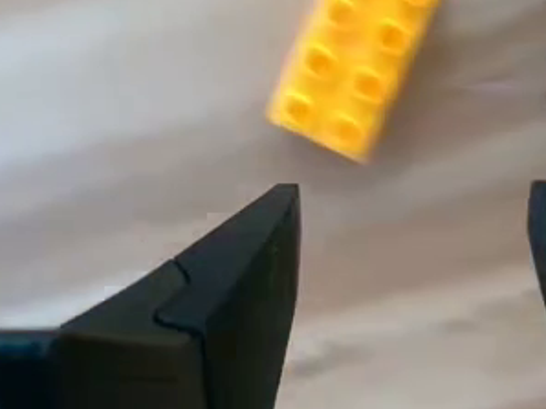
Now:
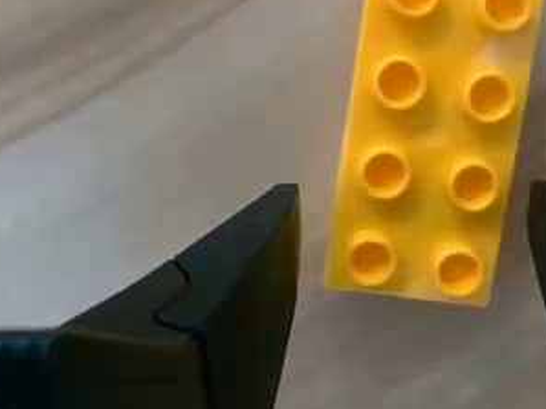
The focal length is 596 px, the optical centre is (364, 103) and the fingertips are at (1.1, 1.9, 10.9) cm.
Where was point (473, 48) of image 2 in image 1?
[390, 8]
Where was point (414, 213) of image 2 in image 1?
[331, 92]
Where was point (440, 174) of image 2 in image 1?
[351, 74]
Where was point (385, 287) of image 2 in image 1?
[303, 129]
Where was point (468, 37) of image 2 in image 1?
[388, 0]
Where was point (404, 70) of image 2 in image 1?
[346, 8]
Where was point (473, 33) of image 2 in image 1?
out of view
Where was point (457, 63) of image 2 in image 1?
[379, 14]
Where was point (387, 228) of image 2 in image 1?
[312, 95]
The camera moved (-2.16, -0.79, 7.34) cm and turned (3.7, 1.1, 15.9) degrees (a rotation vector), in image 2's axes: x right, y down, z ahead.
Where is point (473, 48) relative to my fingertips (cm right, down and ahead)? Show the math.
In image 1: (390, 8)
Lens distortion: small
With the camera's turn undone = (390, 8) rotated by (-3.7, -1.1, -15.9) degrees = (357, 45)
Parallax in x = 357 - 473 = -116 px
Pixels from centre = 357 - 364 = -7 px
Depth = (focal length * move right - pixels from centre * move ahead) / parallax = (596 * (-2.16) - (-7) * 7.34) / (-116) = (-1287.36 - (-51.38)) / (-116) = -1235.98 / (-116) = 10.7 cm
Right of the camera = (x - centre x) * depth / focal length = (473 - 364) * 10.7 / 596 = 2.0 cm
Down from the camera = (y - centre y) * depth / focal length = (48 - 103) * 10.7 / 596 = -1.0 cm
From the fingertips = (right, down, depth) - fingertips = (2.0, -1.0, 10.7) - (1.1, 1.9, 10.9) = (0.9, -2.9, -0.2) cm
Between the fingers? no
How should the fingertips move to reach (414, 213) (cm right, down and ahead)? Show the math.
In image 1: (331, 92)
Lens distortion: small
With the camera's turn undone = (331, 92) rotated by (-3.7, -1.1, -15.9) degrees = (323, 141)
Parallax in x = 323 - 414 = -91 px
Pixels from centre = 323 - 364 = -41 px
Depth = (focal length * move right - pixels from centre * move ahead) / parallax = (596 * (-2.16) - (-41) * 7.34) / (-91) = (-1287.36 - (-300.94)) / (-91) = -986.42 / (-91) = 10.8 cm
Right of the camera = (x - centre x) * depth / focal length = (414 - 364) * 10.8 / 596 = 0.9 cm
Down from the camera = (y - centre y) * depth / focal length = (213 - 103) * 10.8 / 596 = 2.0 cm
From the fingertips = (right, down, depth) - fingertips = (0.9, 2.0, 10.8) - (1.1, 1.9, 10.9) = (-0.2, 0.1, -0.1) cm
Between the fingers? yes
